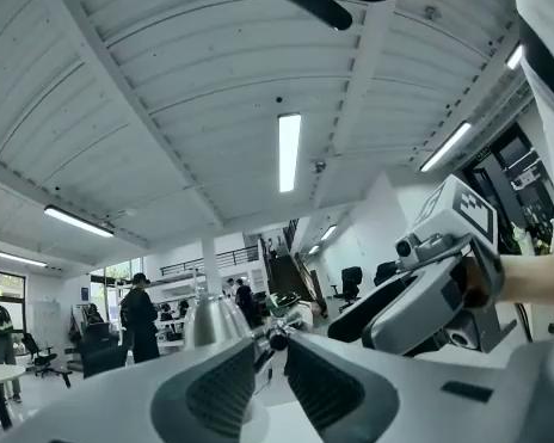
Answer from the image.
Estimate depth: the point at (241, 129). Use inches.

The point at (241, 129) sits about 76.5 inches away.

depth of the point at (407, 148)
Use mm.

Roughly 2874 millimeters.

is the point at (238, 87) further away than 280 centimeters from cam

nope

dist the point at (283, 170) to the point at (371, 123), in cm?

Estimated: 147.7 centimeters.

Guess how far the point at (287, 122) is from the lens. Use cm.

The camera is 150.6 centimeters from the point at (287, 122).

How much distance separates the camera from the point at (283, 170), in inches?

Maybe 83.2 inches.

